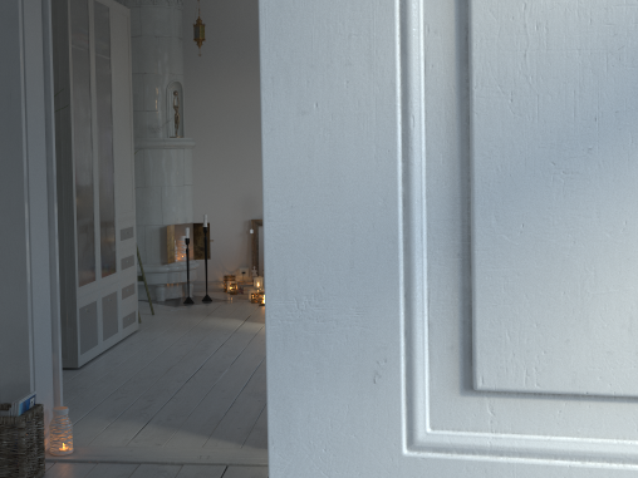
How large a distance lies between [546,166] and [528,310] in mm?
120

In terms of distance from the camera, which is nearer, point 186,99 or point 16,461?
point 16,461

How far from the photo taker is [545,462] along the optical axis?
0.95m

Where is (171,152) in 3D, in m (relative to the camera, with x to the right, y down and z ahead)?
(-1.21, -0.71, 9.06)

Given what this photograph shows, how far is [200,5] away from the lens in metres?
9.64

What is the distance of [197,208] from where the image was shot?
9774mm

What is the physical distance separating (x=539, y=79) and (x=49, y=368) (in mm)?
3739

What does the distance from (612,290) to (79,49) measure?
17.2 feet

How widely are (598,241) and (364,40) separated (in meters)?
0.26

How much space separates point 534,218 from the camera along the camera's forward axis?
935 millimetres

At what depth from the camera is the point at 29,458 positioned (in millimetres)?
3920

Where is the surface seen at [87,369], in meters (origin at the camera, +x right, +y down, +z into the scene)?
(-1.29, 0.73, 6.12)

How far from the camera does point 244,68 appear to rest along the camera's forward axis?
9653mm

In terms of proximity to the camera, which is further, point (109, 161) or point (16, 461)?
point (109, 161)

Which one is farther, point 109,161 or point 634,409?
point 109,161

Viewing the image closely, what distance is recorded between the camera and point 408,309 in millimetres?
967

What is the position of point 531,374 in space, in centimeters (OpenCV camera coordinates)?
(18, 11, 95)

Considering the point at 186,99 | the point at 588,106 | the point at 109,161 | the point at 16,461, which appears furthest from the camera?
the point at 186,99

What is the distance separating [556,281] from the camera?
0.94 metres

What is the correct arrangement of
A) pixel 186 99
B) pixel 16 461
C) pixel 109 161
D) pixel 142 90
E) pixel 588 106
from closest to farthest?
pixel 588 106 < pixel 16 461 < pixel 109 161 < pixel 142 90 < pixel 186 99

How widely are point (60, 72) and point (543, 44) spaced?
5.36m

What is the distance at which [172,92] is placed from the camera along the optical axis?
927cm

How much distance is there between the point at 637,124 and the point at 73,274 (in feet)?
17.7
